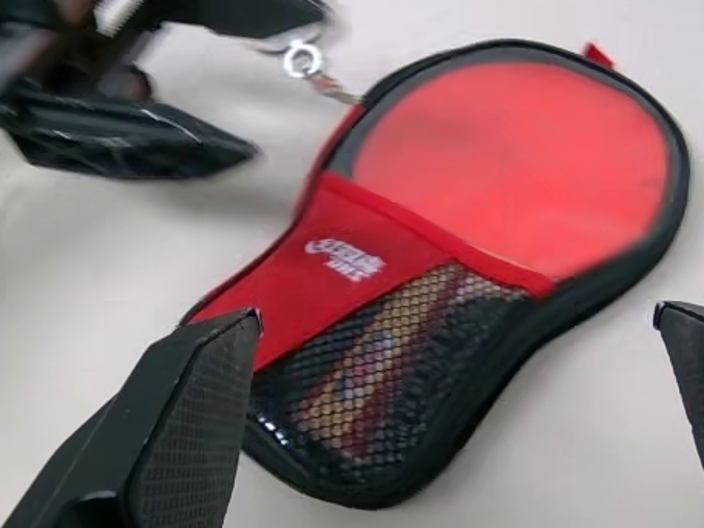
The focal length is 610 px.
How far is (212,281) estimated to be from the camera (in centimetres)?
26.8

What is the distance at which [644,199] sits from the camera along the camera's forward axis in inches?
9.78

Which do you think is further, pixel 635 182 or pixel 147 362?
pixel 635 182

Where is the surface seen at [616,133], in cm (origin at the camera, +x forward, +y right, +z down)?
(27.3, 12.1, -6.0)

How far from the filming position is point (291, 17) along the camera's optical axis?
24.9cm

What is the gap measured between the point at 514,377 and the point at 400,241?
0.069 m

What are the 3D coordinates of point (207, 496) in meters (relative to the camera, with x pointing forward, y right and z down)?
(0.080, -0.019, 0.030)

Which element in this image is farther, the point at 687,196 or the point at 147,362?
the point at 687,196

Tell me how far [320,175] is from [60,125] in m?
0.103

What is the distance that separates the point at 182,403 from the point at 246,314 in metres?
0.029

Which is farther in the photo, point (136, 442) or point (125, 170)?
point (125, 170)

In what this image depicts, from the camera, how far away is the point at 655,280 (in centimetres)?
24.7

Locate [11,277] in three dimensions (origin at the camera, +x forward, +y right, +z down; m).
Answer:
(0.286, -0.154, 0.006)

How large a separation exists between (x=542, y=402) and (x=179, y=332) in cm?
16.9

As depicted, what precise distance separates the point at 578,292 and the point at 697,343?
14.2 centimetres

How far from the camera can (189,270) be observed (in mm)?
273

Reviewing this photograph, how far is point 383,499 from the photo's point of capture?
0.192 metres

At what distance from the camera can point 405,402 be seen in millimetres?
203

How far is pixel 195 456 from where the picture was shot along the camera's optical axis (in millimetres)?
76

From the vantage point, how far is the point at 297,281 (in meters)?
0.237

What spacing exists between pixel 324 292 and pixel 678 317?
150 millimetres
